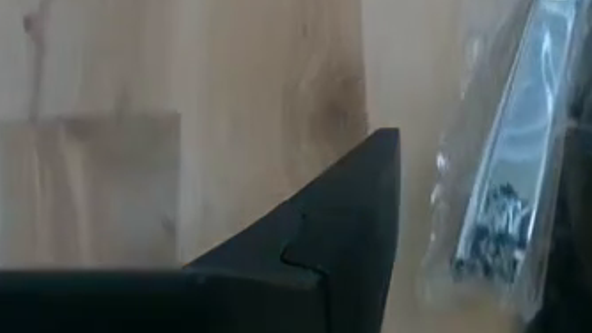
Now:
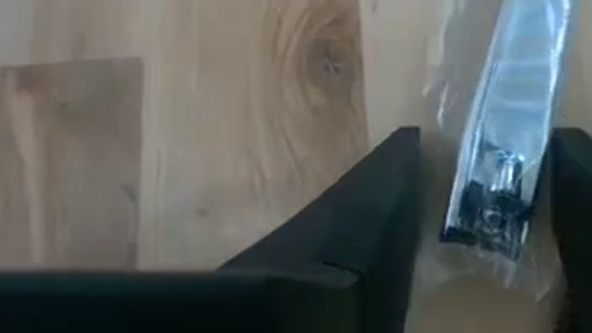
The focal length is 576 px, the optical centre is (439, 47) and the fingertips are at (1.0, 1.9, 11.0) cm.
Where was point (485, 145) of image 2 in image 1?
[490, 195]
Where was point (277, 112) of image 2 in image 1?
[294, 161]
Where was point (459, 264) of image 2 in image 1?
[462, 288]
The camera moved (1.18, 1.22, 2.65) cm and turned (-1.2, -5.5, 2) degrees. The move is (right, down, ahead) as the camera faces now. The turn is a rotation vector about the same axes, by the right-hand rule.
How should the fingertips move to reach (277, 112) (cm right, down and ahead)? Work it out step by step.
Same point in image 1: (294, 161)
Lens distortion: small
Without the rotation = (294, 161) rotated by (1.2, 5.5, -2) degrees = (356, 150)
Disparity in x = 356 − 277 = 79 px
Pixels from centre = 356 − 439 = -83 px
Depth = (focal length × move right − pixels from centre × move ahead) ÷ disparity = (576 × 1.18 − (-83) × 2.65) ÷ 79 = (679.68 − (-219.95)) ÷ 79 = 899.63 ÷ 79 = 11.4 cm
Right of the camera = (x − centre x) × depth ÷ focal length = (277 − 439) × 11.4 ÷ 576 = -3.2 cm
Down from the camera = (y − centre y) × depth ÷ focal length = (112 − 47) × 11.4 ÷ 576 = 1.3 cm
From the fingertips = (right, down, depth) − fingertips = (-3.2, 1.3, 11.4) − (1.0, 1.9, 11.0) = (-4.2, -0.6, 0.4) cm
Would the fingertips close on that exact spot? maybe
